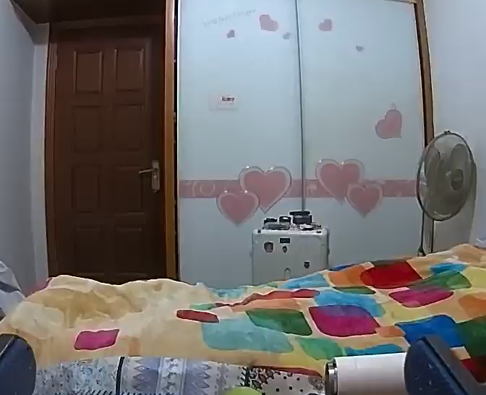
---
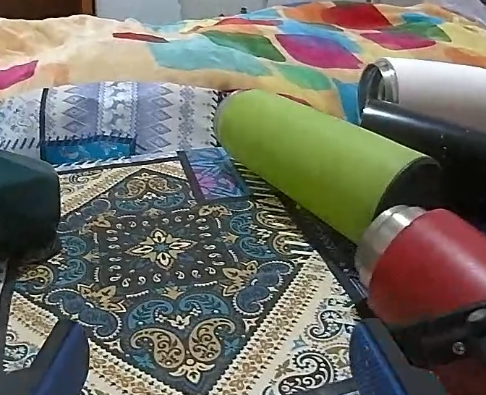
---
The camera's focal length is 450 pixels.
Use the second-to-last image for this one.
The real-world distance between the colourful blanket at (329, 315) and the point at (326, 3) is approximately 2.0 m.
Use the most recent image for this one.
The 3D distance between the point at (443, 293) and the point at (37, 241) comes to 0.2 m.
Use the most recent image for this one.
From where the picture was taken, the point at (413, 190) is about 0.2 m away.
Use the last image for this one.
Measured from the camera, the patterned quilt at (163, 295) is 0.2 m away.
